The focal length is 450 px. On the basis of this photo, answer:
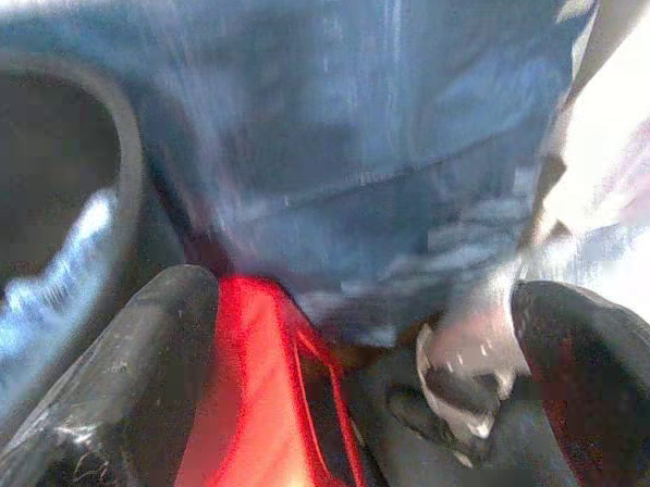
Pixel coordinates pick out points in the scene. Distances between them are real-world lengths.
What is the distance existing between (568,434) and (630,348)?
0.069ft

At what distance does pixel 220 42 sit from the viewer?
276 millimetres

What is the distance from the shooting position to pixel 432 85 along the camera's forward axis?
357 millimetres

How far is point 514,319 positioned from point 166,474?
0.259 feet

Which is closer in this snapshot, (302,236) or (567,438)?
(567,438)

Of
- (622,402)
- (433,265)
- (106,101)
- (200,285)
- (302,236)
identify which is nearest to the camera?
(622,402)

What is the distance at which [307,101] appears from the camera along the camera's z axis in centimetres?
32.7

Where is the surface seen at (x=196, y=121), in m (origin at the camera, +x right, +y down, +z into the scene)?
(-0.090, -0.086, 0.311)

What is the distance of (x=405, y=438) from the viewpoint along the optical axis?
835 millimetres

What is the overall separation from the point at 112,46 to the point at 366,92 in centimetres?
17.5

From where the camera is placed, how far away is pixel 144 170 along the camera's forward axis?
0.203 m

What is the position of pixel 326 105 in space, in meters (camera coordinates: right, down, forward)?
(0.001, -0.104, 0.335)

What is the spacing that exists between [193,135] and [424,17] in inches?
7.22

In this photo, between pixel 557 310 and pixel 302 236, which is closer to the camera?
pixel 557 310

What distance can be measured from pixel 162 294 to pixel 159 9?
230 mm

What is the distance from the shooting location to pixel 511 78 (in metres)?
0.398

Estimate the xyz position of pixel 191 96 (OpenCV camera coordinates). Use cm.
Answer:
(-8.9, -9.9, 29.5)

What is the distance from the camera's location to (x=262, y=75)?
0.301 m

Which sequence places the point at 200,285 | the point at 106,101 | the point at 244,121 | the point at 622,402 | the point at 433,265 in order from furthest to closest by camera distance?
the point at 433,265 > the point at 244,121 > the point at 106,101 > the point at 200,285 > the point at 622,402

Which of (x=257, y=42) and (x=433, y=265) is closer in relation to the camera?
(x=257, y=42)

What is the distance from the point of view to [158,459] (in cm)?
6.7

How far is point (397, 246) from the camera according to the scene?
0.535m

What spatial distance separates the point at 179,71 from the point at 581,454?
28.7cm
